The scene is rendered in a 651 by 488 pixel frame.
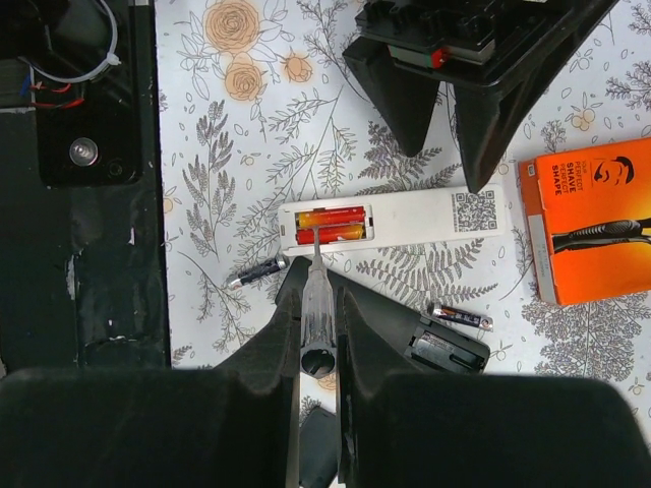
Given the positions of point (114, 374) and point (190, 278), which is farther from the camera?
point (190, 278)

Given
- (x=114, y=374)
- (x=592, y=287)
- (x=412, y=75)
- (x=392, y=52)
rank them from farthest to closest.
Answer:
(x=592, y=287), (x=412, y=75), (x=392, y=52), (x=114, y=374)

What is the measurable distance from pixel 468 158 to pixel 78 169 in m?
0.26

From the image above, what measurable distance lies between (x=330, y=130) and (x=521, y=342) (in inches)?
7.91

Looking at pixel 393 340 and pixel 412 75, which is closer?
pixel 412 75

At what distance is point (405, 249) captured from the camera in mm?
281

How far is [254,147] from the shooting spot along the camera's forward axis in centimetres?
28.1

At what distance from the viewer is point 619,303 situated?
0.28m

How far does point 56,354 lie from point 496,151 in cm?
31.9

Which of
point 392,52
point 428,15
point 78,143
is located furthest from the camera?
point 78,143

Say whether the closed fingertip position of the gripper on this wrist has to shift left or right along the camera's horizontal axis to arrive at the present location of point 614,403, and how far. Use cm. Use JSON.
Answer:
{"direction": "right", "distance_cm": 2.5}

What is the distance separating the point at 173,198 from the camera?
0.28 meters

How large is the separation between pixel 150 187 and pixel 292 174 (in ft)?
0.34

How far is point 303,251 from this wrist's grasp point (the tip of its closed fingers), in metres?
0.11

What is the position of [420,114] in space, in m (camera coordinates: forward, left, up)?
(0.250, -0.060, 0.084)

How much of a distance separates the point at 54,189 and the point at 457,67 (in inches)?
10.91

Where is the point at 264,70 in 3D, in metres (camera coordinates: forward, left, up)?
(0.281, 0.043, 0.126)

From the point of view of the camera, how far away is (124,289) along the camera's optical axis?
0.936 feet

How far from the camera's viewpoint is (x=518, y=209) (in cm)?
28.0

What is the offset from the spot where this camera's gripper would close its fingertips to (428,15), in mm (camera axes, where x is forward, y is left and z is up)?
(19, -45, 118)

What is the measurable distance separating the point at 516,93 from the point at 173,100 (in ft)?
0.73

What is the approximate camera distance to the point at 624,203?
25.7 centimetres

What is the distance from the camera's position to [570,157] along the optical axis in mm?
255

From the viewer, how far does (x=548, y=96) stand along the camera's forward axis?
0.28 metres

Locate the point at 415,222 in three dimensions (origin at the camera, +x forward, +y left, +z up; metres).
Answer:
(0.259, -0.058, 0.017)

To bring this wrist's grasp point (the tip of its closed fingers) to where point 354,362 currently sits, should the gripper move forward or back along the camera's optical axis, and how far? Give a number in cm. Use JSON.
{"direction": "back", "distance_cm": 6.8}
